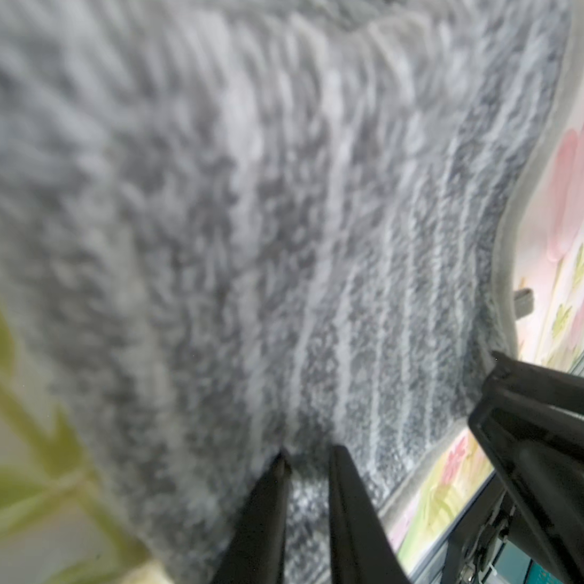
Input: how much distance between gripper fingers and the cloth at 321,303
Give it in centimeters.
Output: About 4.5 cm.
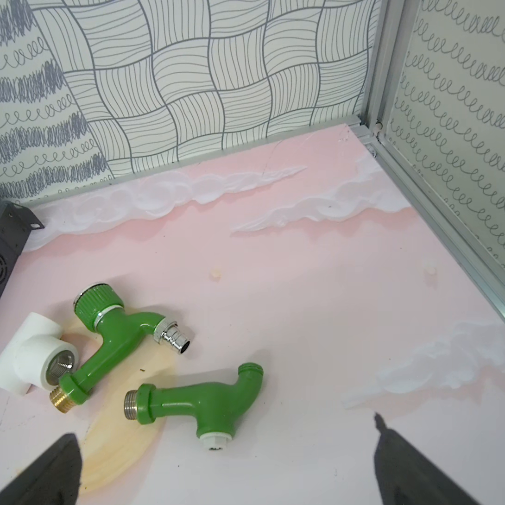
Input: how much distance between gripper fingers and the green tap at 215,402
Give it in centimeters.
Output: About 13.8 cm.
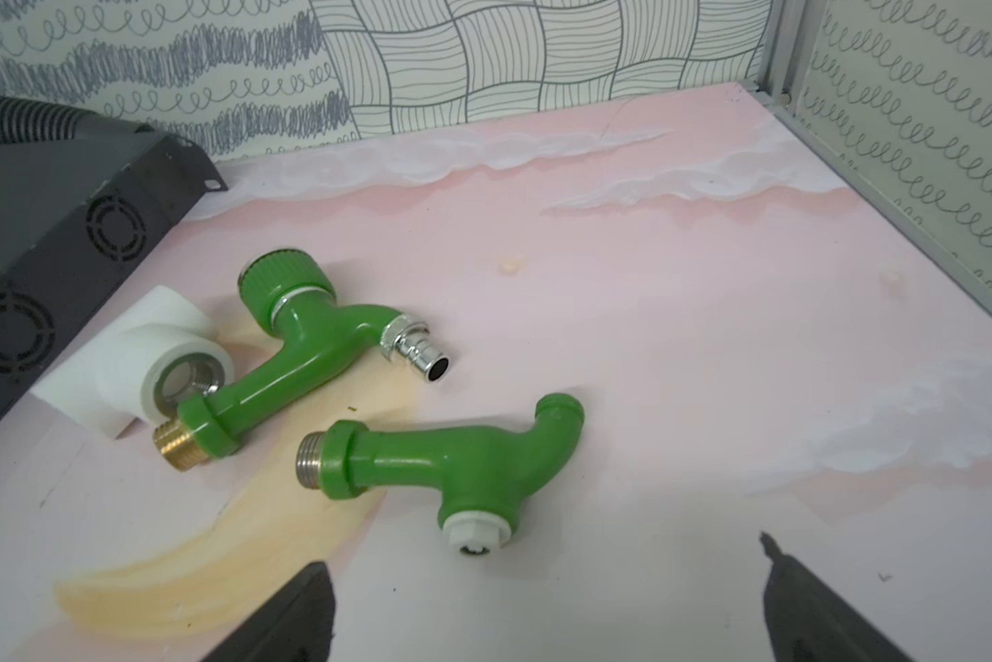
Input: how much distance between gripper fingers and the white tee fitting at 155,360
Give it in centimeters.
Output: About 18.6 cm.
